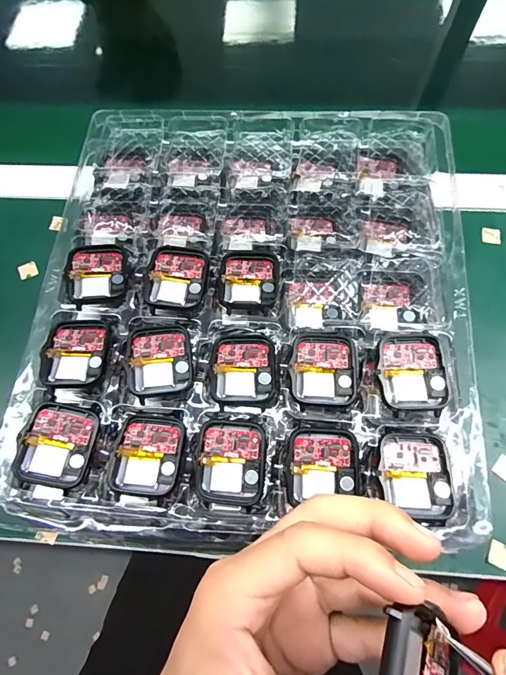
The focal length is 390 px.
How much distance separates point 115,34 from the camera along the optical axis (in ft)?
3.311

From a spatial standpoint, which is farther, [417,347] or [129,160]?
[129,160]

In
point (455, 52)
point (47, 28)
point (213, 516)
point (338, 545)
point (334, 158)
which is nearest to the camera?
point (338, 545)

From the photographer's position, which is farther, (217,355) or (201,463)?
(217,355)

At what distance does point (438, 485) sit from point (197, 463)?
0.128 metres

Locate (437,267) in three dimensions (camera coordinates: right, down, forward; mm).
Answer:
(119, -45, 251)

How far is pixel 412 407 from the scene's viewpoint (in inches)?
8.51

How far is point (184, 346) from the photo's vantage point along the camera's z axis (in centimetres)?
23.5

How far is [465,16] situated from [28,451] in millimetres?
811

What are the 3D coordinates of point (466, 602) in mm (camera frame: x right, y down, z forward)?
(78, 97, 142)

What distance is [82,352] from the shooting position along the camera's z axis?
23.5cm

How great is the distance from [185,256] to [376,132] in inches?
6.85

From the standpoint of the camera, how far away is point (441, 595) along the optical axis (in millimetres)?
145

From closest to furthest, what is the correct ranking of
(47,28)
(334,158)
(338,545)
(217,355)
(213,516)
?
(338,545)
(213,516)
(217,355)
(334,158)
(47,28)

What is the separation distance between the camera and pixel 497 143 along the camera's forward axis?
0.630m

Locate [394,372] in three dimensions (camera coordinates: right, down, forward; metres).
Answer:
(0.081, 0.020, 0.222)

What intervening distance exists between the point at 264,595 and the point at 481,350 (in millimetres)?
261

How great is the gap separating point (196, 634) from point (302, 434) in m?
0.101

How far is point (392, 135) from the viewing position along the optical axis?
29.1 cm

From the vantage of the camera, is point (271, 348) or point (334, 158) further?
point (334, 158)

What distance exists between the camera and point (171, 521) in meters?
0.207

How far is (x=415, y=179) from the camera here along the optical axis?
0.908 ft

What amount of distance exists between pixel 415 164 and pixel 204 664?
32.3 centimetres
